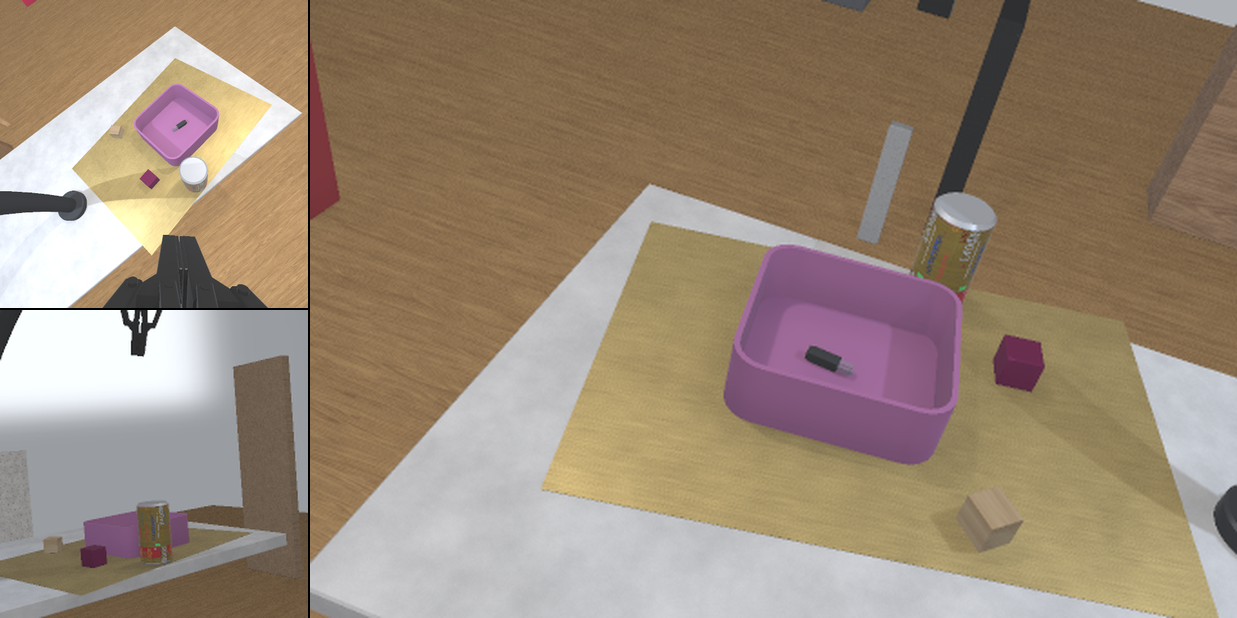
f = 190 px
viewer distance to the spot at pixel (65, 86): 195.7 cm.
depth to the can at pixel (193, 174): 42.0 cm.
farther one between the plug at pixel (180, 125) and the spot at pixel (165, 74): The spot at pixel (165, 74).
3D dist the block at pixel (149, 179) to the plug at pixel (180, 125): 19.6 cm.
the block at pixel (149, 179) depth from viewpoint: 53.1 cm.
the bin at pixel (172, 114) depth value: 62.7 cm.
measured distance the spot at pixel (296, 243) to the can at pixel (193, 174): 105.1 cm.
